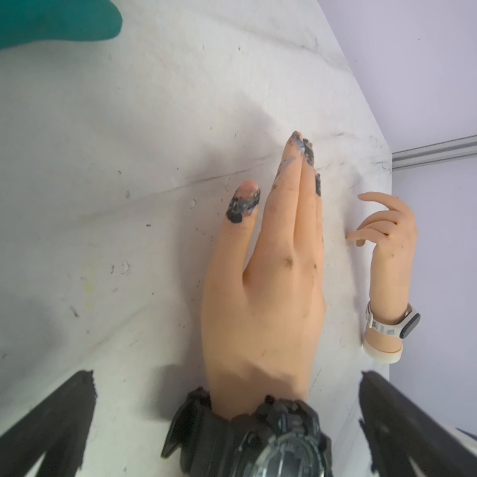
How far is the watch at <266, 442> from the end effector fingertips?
42 mm away.
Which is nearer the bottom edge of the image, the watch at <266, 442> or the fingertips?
The watch at <266, 442> is closer to the bottom edge than the fingertips.
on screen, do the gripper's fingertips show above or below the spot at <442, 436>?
In the image, the gripper's fingertips are above the spot at <442, 436>.
